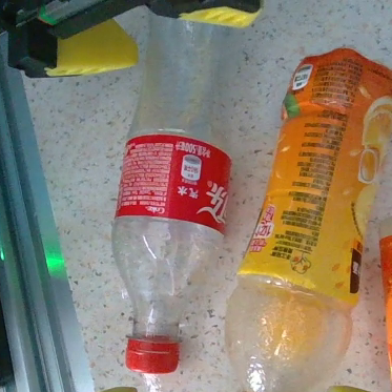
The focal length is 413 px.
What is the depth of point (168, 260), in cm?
22.5
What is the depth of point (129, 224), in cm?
21.9
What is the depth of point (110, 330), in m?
0.265
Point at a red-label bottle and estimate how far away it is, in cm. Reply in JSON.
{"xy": [173, 191], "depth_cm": 21.5}
